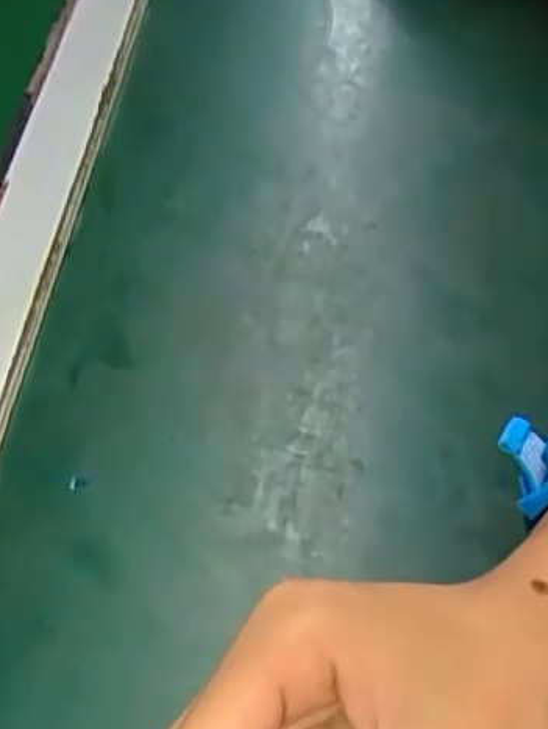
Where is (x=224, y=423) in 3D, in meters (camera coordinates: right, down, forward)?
(-0.021, 0.025, 0.376)

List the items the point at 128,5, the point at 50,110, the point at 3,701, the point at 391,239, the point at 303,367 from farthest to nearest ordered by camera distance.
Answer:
the point at 128,5 → the point at 50,110 → the point at 391,239 → the point at 303,367 → the point at 3,701

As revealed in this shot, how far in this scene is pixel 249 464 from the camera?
1.196 feet

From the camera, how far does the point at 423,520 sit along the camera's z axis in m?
0.347

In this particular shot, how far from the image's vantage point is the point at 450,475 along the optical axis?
1.177 feet

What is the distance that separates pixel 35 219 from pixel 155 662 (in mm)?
234

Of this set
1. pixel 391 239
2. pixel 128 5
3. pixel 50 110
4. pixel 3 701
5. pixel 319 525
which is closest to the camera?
pixel 3 701

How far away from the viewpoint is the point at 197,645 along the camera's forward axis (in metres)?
0.316

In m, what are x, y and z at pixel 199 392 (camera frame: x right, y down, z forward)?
(-0.032, 0.013, 0.386)

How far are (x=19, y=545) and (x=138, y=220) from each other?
169 mm

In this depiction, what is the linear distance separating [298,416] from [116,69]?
0.815ft

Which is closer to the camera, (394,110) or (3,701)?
(3,701)

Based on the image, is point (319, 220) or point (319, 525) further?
point (319, 220)

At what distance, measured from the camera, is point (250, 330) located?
399mm

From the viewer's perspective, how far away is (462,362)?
390 mm

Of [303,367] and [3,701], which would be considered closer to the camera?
[3,701]

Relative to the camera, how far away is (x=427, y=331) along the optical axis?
15.95 inches

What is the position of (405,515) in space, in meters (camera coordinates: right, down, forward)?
(0.052, 0.060, 0.350)

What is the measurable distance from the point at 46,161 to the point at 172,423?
0.556 feet

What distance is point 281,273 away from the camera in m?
0.424

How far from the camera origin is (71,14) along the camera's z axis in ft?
1.776

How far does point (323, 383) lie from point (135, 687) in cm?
15.0

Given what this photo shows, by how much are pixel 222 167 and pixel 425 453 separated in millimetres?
189
